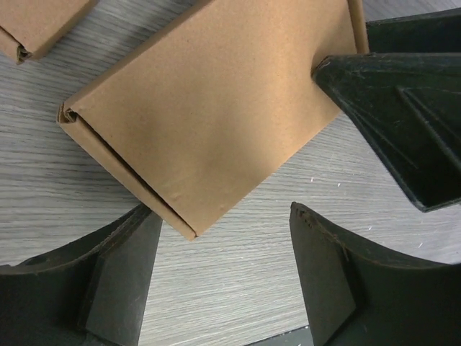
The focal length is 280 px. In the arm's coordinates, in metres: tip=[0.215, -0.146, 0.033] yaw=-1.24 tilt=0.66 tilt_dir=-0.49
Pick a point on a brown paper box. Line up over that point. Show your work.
Brown paper box: at (204, 111)
Going straight down, the gripper lands at: (224, 209)
Offset right in the image ≈ -0.013 m
Offset up in the image ≈ 0.054 m
Image right, in the arm's axes = (cos(yaw), sin(yaw)) = (cos(-1.24), sin(-1.24)) = (0.325, -0.946)
Image up, in the arm's axes = (-sin(yaw), cos(yaw)) = (0.946, 0.325)
Move = offset right × image right + offset up × image up = -0.013 × (0.325, -0.946) + 0.054 × (0.946, 0.325) = (0.047, 0.030) m
Target = tip + move = (0.215, -0.146) + (0.047, 0.030) = (0.262, -0.116) m
Length of the move = √(0.047² + 0.030²) = 0.056 m
Lined up already (within 0.02 m)? 0.056 ≥ 0.02, so no
